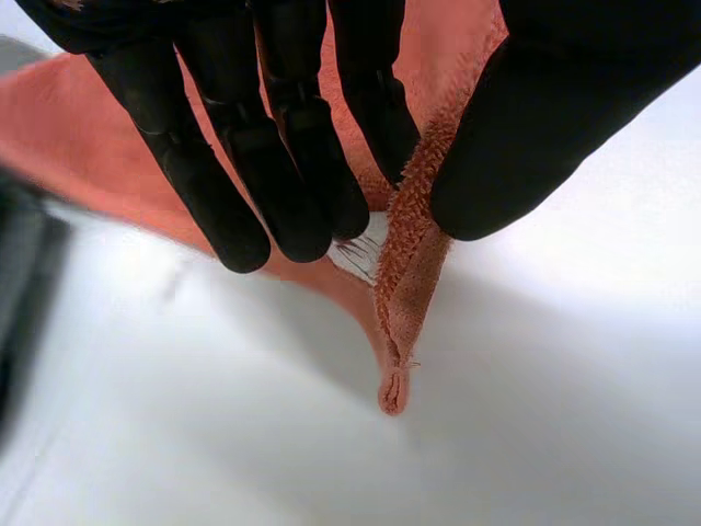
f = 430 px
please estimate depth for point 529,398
From the viewpoint of this photo, point 529,398 is 0.250 m away.

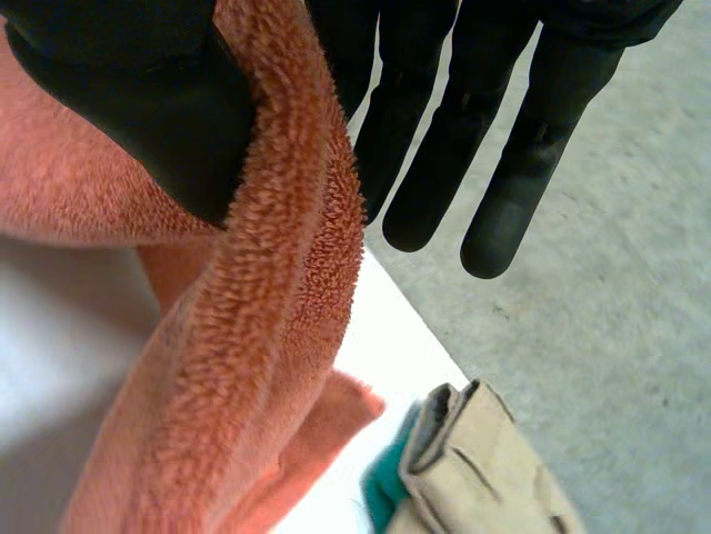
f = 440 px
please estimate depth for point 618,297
From the viewpoint of this photo, point 618,297 is 0.595 m away.

